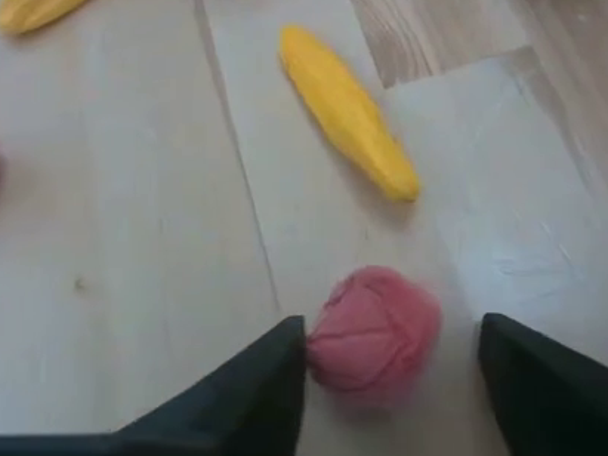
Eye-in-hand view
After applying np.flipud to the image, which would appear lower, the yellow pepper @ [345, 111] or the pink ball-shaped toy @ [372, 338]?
The yellow pepper.

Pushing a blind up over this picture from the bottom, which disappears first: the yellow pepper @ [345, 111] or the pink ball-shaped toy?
The pink ball-shaped toy.

